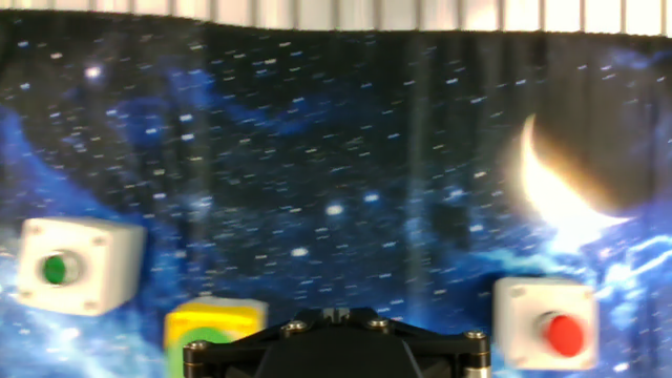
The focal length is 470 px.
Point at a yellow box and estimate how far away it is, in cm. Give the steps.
Location: (213, 319)
Opposite edges: (165, 351), (249, 300)
Span in the image = sqrt((249 - 165)**2 + (351 - 300)**2) = 98 px
True span ~ 8.5 cm
Distance = focal length * true span / span in the image = 470 * 8.5 / 98 = 40.8 cm
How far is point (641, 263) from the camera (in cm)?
46.6
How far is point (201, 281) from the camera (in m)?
0.463
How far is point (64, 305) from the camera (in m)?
0.390
